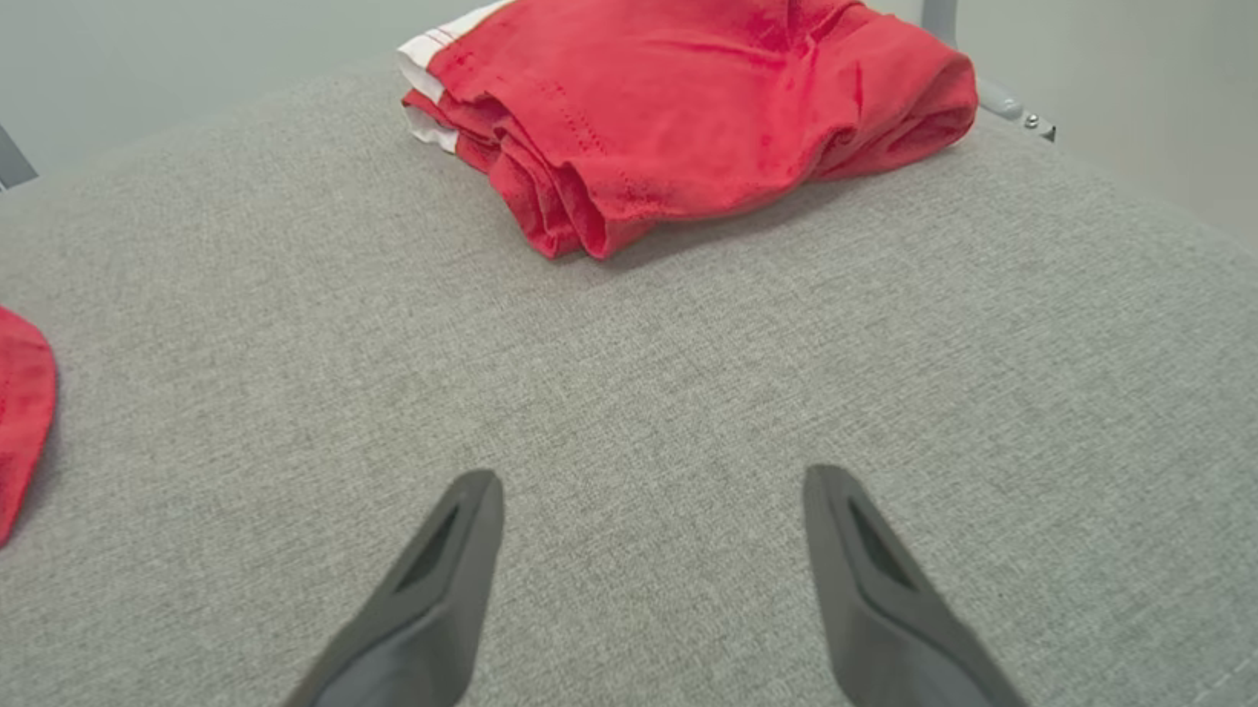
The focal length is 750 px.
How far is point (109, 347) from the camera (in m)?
0.24
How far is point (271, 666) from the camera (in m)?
0.17
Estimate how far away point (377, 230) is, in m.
0.27
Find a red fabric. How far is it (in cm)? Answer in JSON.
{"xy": [662, 89], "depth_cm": 24.1}
